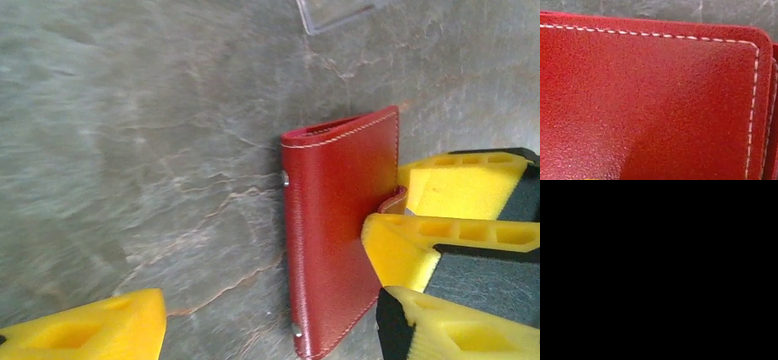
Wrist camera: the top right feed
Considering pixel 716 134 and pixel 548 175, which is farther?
pixel 548 175

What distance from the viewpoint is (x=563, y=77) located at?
0.096 metres

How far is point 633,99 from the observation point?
0.089 metres

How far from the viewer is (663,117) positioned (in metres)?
0.087

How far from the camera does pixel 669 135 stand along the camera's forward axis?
87mm

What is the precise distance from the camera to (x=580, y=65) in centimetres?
9.4

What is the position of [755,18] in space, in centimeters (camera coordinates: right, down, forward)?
(2.5, -1.8, 8.9)

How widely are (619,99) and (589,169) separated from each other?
2.2 cm

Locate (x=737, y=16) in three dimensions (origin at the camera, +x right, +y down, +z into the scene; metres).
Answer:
(0.021, -0.019, 0.091)

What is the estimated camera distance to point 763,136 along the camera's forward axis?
80mm

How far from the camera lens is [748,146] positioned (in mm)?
81

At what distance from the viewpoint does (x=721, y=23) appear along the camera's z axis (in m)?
0.094

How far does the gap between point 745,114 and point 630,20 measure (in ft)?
0.118

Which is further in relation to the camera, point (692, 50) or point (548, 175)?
point (548, 175)

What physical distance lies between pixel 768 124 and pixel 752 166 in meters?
0.010

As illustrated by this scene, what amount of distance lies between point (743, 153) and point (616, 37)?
4.1cm

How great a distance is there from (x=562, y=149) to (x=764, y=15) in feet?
0.212

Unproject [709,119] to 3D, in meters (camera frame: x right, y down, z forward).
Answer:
(0.012, 0.007, 0.083)

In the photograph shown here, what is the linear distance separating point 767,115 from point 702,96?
16mm

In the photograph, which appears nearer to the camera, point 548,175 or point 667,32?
point 667,32

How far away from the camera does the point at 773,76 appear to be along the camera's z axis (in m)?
0.080
